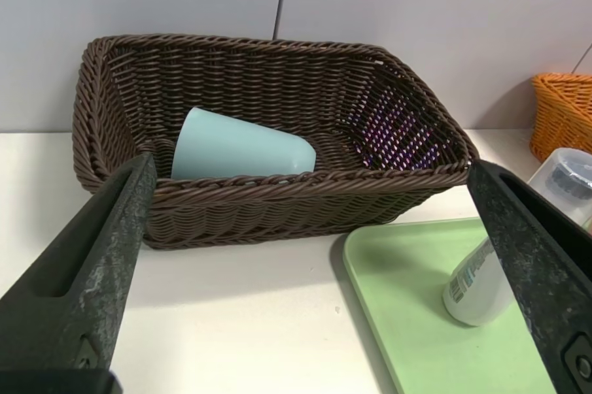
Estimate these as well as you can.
Operator: Let me know the length of the dark brown basket seen at <335, 93>.
A. 0.144 metres
B. 0.292 metres
Robot: B. 0.292 metres
Operator: Please tell me the depth of the blue-grey plastic cup as seen from the camera.
A. 0.148 metres
B. 0.315 metres
Robot: B. 0.315 metres
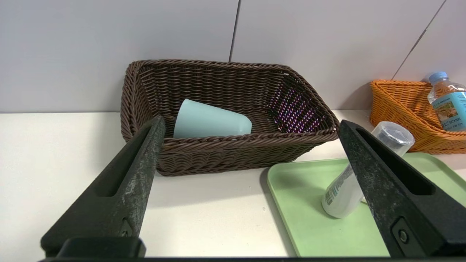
Operator: Let me know the length of the dark brown woven basket.
A. 0.844 metres
B. 0.416 metres
C. 0.593 metres
D. 0.292 metres
Robot: D. 0.292 metres
Operator: Please tell me the depth of the blue-grey plastic cup as seen from the camera.
A. 1.529 metres
B. 0.324 metres
C. 0.704 metres
D. 0.149 metres
Robot: B. 0.324 metres
